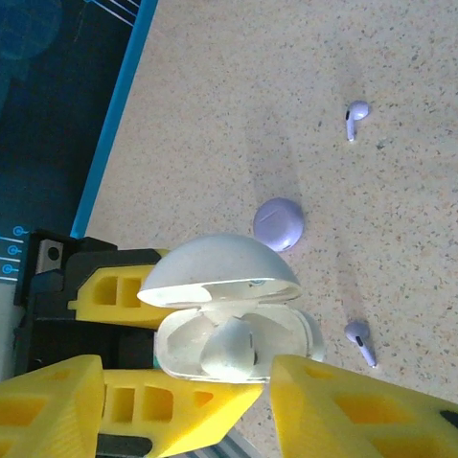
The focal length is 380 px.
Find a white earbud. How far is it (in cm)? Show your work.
Position in the image: (356, 112)
Edge pixels: (347, 130), (363, 101)
Apparent size = sqrt((363 - 347)^2 + (130 - 101)^2) = 33 px
Actual size: about 2.6 cm
Depth = focal length * actual size / apparent size = 380 * 2.6 / 33 = 29.9 cm
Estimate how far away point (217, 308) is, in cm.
10.9
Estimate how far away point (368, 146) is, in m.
0.308
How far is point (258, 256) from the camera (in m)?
0.096
